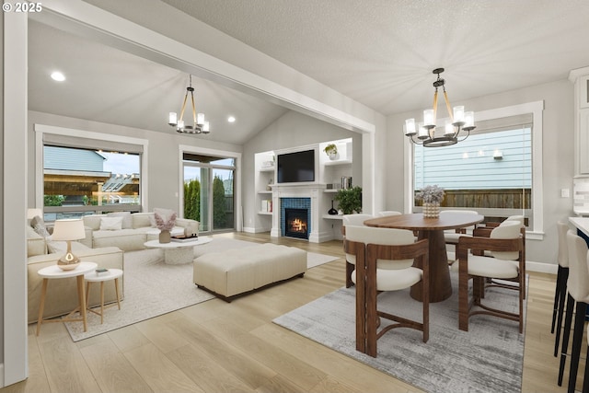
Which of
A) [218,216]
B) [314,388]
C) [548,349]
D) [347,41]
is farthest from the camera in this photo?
[218,216]

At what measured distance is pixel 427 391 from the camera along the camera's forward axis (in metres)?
1.54

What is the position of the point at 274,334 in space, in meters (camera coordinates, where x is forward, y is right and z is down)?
(2.19, -0.16, 1.09)

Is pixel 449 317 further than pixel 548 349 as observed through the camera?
Yes

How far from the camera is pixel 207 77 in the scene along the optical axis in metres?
2.82

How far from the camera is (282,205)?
24.3 feet

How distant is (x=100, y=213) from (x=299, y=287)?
509 centimetres

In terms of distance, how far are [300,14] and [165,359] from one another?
9.81ft

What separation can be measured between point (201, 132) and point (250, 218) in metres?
3.61

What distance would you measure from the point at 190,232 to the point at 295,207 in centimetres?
305

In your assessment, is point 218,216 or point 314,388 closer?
point 314,388

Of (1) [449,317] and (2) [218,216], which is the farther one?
(2) [218,216]

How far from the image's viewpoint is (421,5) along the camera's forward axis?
2.42 metres

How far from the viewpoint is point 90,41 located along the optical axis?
399 cm

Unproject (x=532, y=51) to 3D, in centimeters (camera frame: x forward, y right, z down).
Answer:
(311, 266, -163)

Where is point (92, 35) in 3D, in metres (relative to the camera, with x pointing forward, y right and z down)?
(2.08, -1.51, -1.21)

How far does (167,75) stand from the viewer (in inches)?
196

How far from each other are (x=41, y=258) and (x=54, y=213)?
3805mm

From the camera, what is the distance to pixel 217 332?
7.30 ft

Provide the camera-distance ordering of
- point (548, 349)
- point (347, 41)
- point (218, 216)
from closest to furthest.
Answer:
point (548, 349)
point (347, 41)
point (218, 216)

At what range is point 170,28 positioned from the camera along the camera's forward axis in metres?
2.42

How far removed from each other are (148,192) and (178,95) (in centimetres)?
241

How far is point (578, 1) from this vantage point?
2.31 meters
